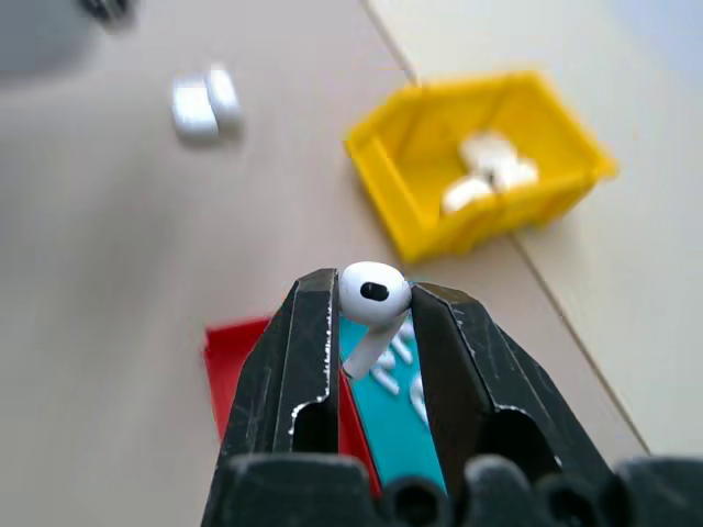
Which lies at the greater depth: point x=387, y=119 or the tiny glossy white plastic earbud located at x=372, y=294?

The more distant is point x=387, y=119.

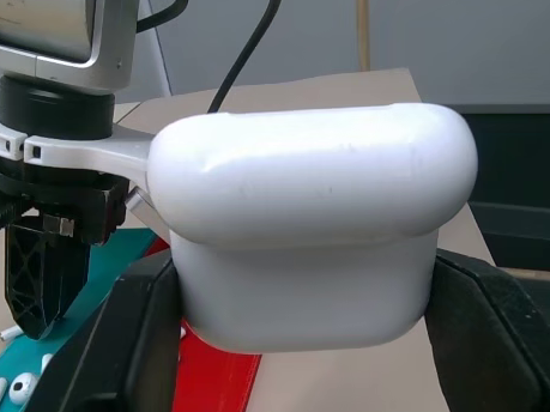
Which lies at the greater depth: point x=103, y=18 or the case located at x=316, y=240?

The more distant is point x=103, y=18.

